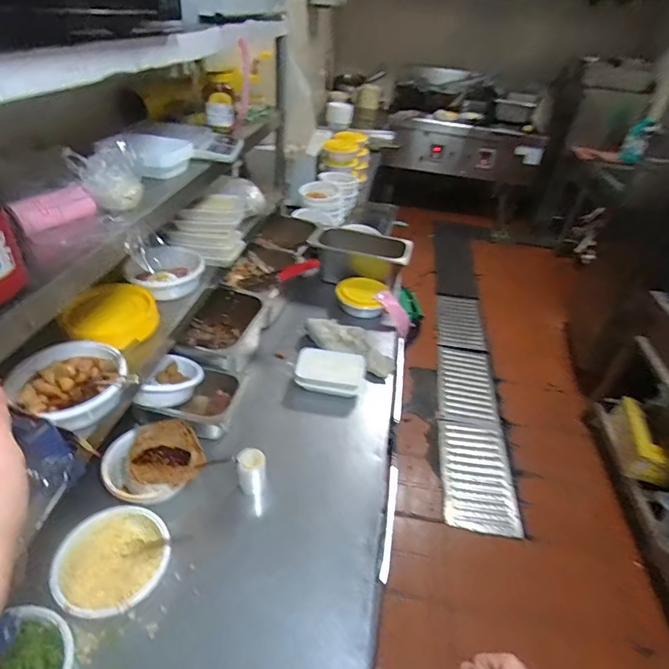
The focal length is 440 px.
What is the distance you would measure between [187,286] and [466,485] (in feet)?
5.106

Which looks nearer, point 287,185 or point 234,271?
point 234,271

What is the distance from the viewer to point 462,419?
7.657ft

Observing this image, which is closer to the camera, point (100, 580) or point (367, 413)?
point (100, 580)

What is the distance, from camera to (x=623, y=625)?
1.466 meters

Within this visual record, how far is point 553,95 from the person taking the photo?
7.811ft

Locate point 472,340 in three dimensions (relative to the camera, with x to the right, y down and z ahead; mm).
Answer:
(855, 35, 2705)

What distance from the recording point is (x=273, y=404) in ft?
3.627

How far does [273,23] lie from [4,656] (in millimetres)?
1491

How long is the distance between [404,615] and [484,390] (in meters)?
1.306

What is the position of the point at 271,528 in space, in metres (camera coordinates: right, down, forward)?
(-0.123, 0.380, 0.856)

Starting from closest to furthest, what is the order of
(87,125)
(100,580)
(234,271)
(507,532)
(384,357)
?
(100,580) → (87,125) → (384,357) → (234,271) → (507,532)

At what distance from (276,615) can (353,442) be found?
0.375 m

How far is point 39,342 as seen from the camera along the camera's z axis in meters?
0.773

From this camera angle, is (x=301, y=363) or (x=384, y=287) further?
(x=384, y=287)

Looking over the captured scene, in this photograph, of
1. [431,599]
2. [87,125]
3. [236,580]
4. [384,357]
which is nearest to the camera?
[236,580]

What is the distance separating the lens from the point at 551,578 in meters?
1.617

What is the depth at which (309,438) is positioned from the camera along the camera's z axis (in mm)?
1011

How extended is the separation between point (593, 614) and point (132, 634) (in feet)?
5.103

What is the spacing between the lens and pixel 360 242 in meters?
1.520

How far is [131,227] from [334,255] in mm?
822

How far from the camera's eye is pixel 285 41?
1.261 metres

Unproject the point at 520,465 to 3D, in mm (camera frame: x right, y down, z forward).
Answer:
(934, 657, 2195)
